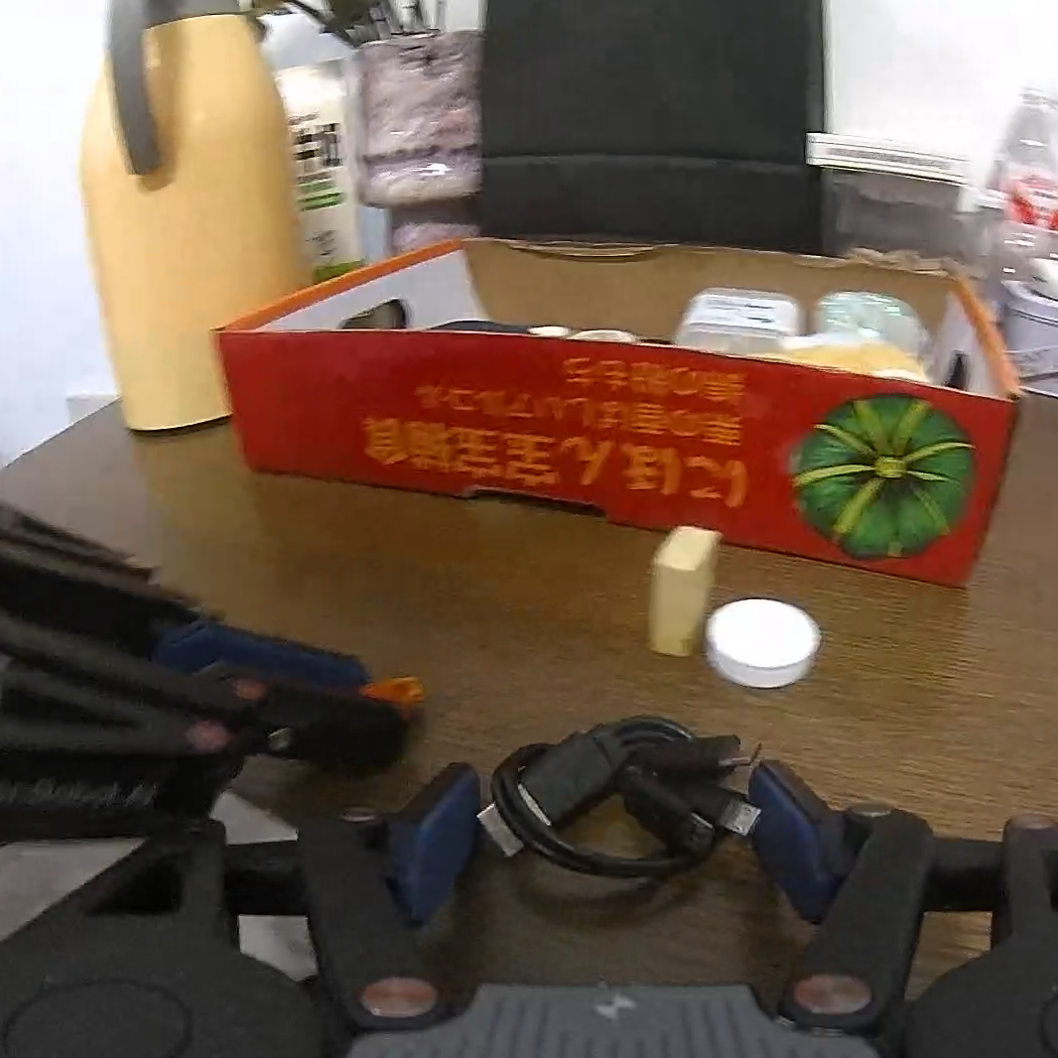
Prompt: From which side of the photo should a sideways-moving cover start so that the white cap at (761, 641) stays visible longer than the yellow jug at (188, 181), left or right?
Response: Left

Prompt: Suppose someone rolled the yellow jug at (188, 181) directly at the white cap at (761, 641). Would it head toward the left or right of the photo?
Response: Right

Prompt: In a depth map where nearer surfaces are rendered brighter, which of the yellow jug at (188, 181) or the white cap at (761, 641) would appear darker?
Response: The yellow jug

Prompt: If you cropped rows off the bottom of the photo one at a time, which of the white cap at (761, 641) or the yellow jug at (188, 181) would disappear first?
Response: The white cap

